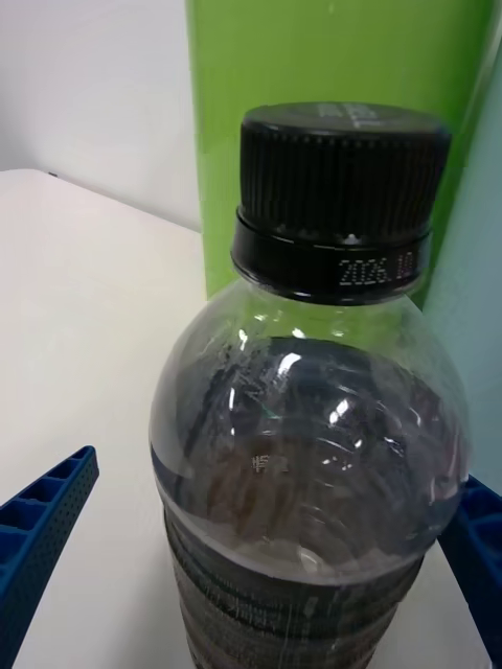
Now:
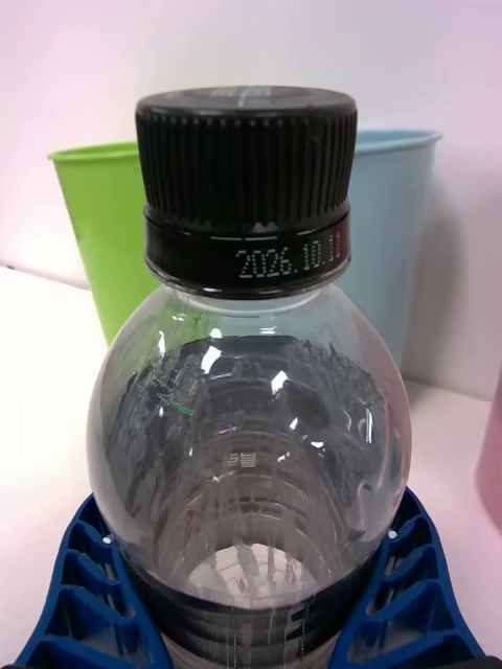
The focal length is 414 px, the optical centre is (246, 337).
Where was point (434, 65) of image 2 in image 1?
out of view
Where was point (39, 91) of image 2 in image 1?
out of view
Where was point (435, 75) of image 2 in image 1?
out of view
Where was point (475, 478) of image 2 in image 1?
out of view
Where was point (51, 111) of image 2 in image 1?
out of view
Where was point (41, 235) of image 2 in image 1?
[99, 133]
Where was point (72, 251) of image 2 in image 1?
[140, 158]
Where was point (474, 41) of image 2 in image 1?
out of view
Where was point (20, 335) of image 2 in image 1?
[70, 263]
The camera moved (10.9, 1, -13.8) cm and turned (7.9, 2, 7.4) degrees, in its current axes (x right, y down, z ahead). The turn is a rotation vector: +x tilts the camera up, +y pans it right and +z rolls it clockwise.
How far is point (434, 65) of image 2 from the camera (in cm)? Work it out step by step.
Same point in image 1: out of view, so can't triangulate
Depth by eye ≈ 28.3 cm
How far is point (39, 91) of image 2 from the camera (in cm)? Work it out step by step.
Same point in image 1: out of view, so can't triangulate
Depth by eye ≈ 53.2 cm
